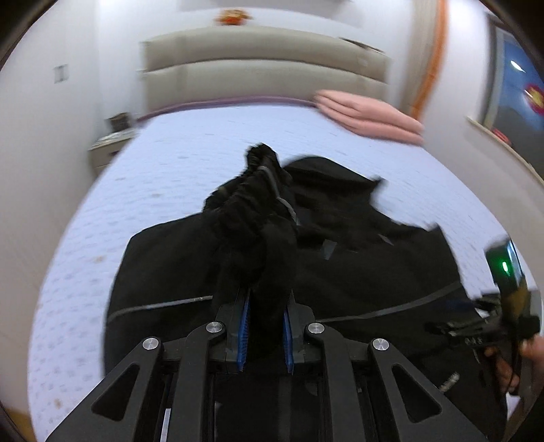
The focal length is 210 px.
Where along the depth axis is point (352, 145), counting from the camera? approx. 0.807 meters
So which is further, point (354, 295) or point (338, 252)? point (338, 252)
Range to point (170, 186)? approx. 0.496 meters
Estimate the distance between the camera and point (279, 75). approx. 1.133 meters
distance from camera to point (385, 256)? approx. 0.320 meters
How far is it from point (354, 295) over to point (170, 186)? approx. 0.485 meters
Checking: how far is point (355, 93) from my camera right now? approx. 1.276 meters
Straight-line distance, point (385, 256) to point (352, 145)? approx. 0.662 meters
